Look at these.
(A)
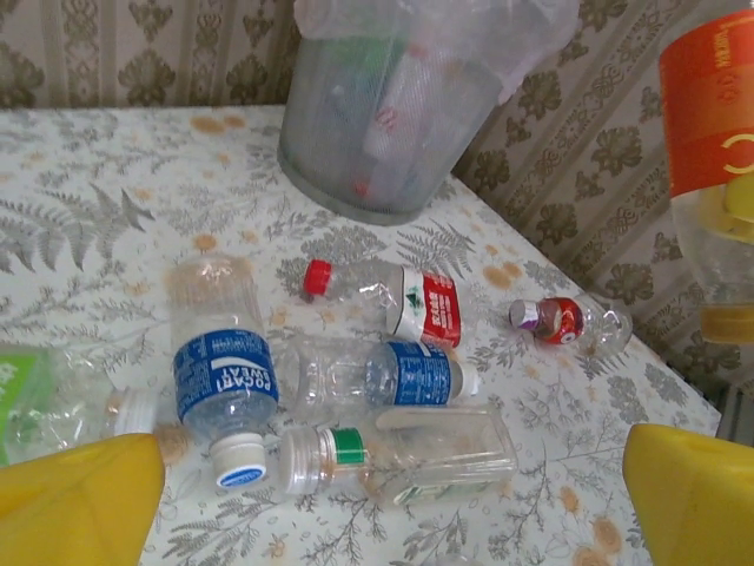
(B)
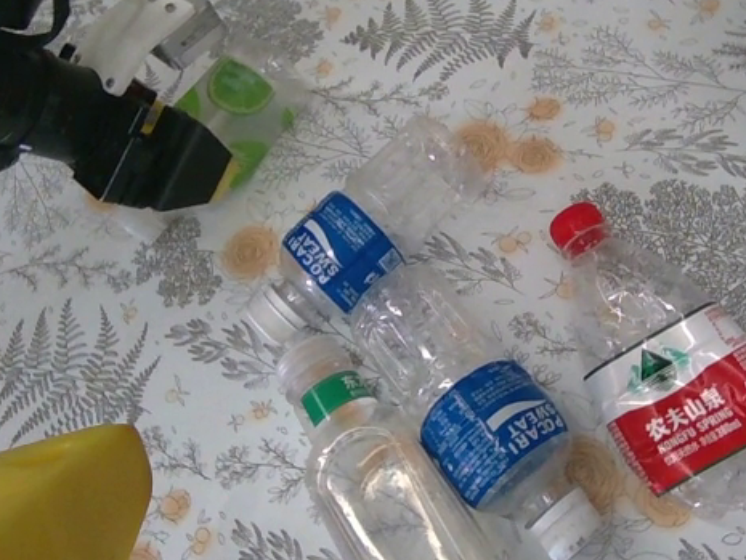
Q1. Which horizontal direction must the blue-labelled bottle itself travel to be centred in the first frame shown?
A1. right

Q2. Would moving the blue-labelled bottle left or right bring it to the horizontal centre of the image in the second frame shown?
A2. left

